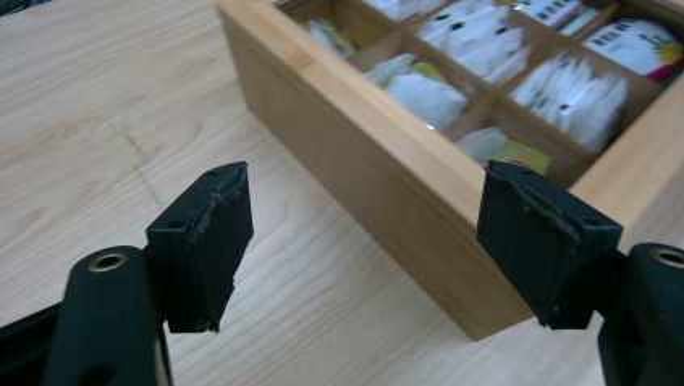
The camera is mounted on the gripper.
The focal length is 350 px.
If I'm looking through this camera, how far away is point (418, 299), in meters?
0.199 meters.
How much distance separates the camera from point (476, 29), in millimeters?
210 millimeters.
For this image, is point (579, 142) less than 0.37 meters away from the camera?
Yep.
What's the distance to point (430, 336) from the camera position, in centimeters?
18.9 centimeters.
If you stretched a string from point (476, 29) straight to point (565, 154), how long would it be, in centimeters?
9.3 centimeters.
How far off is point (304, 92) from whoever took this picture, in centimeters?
17.9 centimeters.
